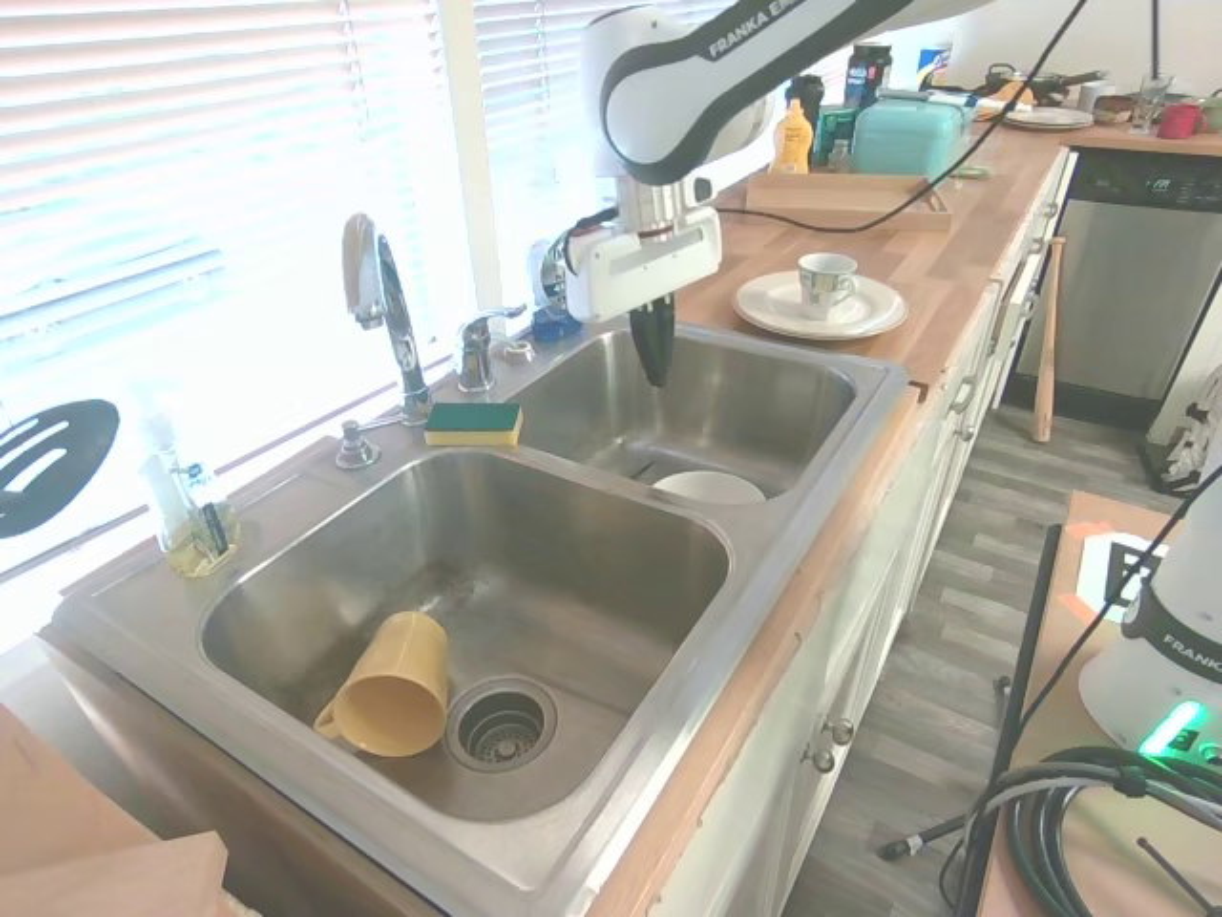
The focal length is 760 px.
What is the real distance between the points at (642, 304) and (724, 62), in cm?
26.6
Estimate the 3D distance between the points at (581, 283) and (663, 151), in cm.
16.2
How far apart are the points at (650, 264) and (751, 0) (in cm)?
26.9
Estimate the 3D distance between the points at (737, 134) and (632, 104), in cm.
9.9
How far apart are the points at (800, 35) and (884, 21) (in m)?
0.054
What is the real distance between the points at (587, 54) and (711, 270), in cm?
24.9
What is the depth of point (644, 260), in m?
0.740
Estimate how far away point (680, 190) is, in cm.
71.5
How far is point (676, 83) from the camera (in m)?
0.546
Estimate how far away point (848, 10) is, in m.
0.489
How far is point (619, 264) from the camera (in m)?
0.720
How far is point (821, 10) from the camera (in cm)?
49.5
